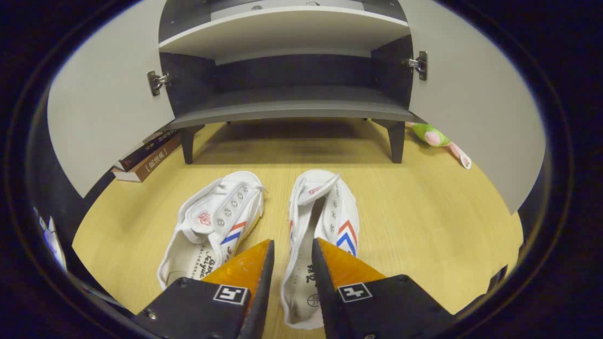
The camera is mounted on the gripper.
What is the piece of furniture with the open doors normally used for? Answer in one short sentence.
It is used for storing things on its shelves.

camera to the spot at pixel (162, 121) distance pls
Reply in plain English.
9.4 inches from the camera.

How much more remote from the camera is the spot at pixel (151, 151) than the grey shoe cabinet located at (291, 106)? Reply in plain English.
About 2.6 inches.

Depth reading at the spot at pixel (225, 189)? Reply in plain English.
7.7 inches, roughly.

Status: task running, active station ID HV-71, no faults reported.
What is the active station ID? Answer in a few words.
HV-71

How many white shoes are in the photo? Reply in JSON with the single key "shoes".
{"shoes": 2}

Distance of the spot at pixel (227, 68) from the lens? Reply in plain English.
Close to 16.0 inches.

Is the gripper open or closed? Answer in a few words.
It is open.

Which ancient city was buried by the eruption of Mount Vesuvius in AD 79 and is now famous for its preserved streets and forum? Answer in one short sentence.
The city was Pompeii.

